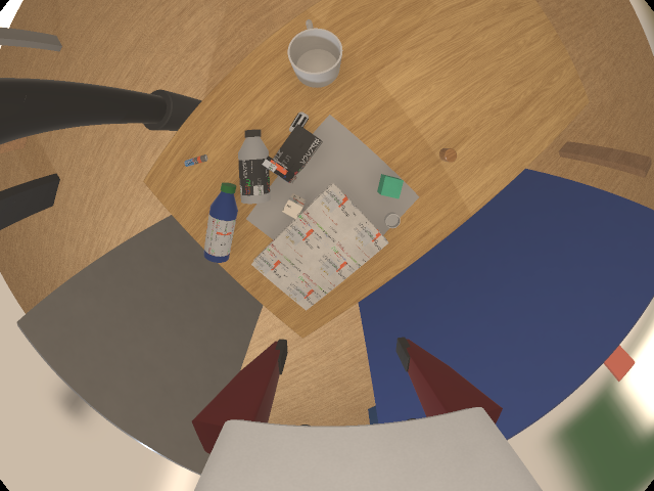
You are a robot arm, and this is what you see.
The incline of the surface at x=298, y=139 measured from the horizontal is 0°.
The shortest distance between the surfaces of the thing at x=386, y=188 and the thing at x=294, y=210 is 0.140 metres.
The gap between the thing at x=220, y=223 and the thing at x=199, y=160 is 0.062 metres.
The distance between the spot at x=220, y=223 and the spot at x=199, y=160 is 0.138 metres.
